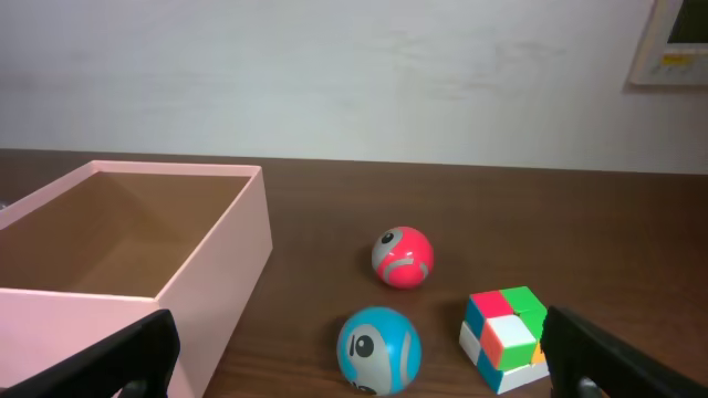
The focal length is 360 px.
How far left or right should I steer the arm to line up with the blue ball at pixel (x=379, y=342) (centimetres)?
right 1.8

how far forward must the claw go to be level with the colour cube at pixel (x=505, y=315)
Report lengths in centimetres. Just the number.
12.9

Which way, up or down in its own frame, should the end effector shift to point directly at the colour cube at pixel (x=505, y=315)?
down

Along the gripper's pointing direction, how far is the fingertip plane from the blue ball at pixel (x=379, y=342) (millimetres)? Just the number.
102

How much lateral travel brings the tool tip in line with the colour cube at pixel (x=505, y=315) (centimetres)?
right 11.1

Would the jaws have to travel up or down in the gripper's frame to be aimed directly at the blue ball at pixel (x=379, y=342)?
down

